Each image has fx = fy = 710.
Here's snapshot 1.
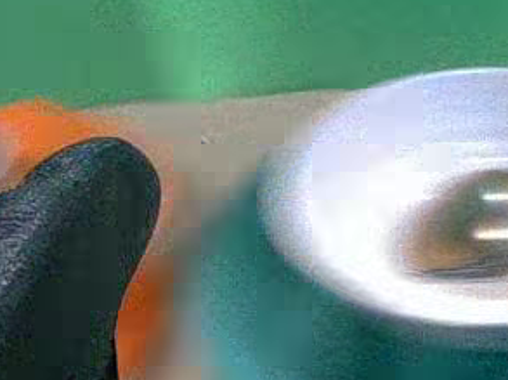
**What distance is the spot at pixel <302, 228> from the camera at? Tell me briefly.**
Somewhere near 26.4 cm.

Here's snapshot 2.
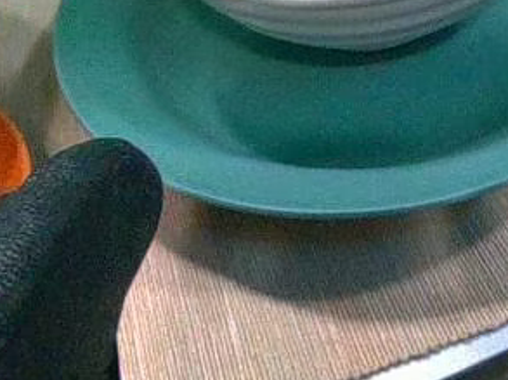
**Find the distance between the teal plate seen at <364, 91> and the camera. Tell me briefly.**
That's 24.5 cm.

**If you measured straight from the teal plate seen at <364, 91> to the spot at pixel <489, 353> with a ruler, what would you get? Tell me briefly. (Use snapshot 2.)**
Roughly 9.9 cm in a straight line.

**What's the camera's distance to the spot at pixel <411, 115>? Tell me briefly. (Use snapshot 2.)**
That's 23.3 cm.

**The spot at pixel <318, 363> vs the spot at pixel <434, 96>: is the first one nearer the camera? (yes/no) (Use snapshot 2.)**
yes

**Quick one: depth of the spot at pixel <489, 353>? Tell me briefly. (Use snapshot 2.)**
Depth: 19.0 cm.

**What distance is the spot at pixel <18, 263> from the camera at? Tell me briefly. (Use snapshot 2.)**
The camera is 6.8 cm from the spot at pixel <18, 263>.

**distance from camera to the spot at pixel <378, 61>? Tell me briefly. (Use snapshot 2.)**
I'd say 25.2 cm.

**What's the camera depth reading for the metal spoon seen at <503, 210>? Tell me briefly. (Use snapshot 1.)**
Somewhere near 29.0 cm.

